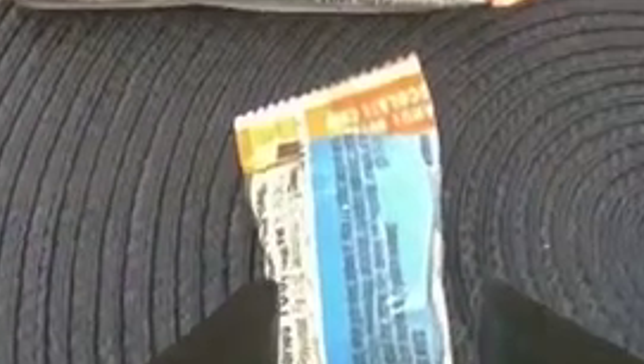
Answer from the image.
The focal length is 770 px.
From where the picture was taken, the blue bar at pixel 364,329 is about 12.6 cm away.
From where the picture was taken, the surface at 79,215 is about 15.1 cm away.
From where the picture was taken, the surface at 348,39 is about 17.7 cm away.
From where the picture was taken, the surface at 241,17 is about 17.7 cm away.
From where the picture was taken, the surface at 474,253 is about 15.4 cm away.
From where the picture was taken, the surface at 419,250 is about 13.3 cm away.
